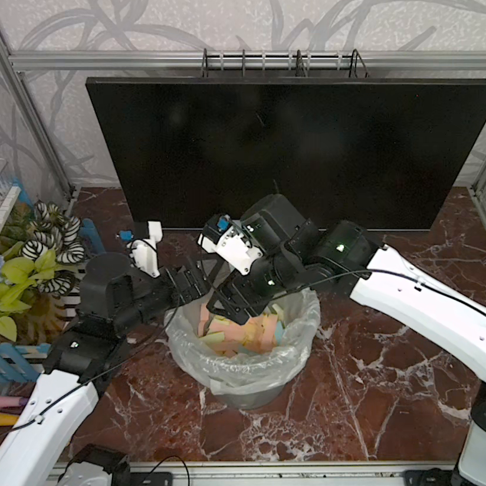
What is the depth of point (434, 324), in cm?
46.7
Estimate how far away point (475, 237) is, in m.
1.137
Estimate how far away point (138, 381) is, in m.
0.887
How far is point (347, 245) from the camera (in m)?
0.505
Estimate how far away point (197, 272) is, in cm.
64.6
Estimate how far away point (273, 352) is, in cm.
63.7
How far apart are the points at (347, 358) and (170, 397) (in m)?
0.371
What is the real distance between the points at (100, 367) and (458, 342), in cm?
41.4
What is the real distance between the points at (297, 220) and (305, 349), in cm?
26.0
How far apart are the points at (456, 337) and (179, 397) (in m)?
0.594
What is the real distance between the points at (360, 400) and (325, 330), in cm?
15.9
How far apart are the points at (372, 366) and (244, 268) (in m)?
0.446
